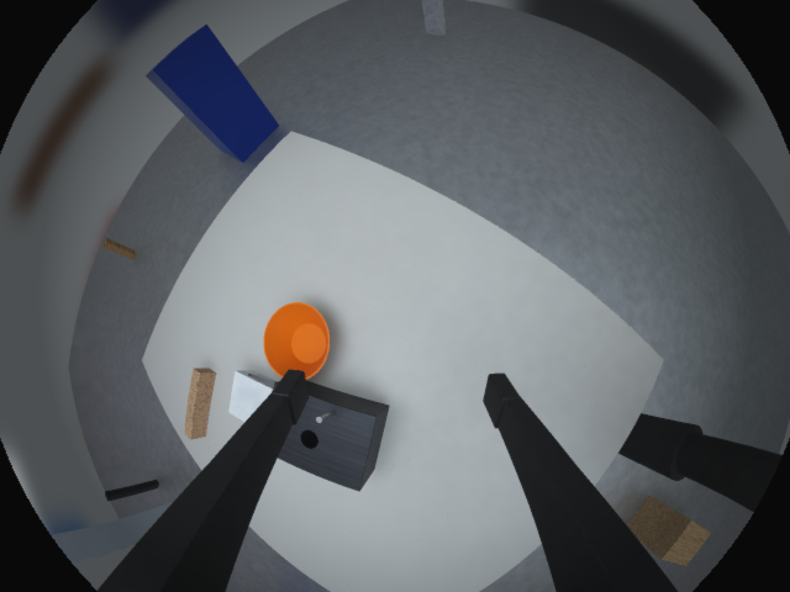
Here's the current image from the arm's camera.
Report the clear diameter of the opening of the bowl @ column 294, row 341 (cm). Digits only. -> 8.4
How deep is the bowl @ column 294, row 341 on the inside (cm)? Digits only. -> 3.3
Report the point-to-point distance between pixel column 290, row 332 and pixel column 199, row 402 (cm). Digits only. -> 20.0
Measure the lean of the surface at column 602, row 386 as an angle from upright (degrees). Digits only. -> 90
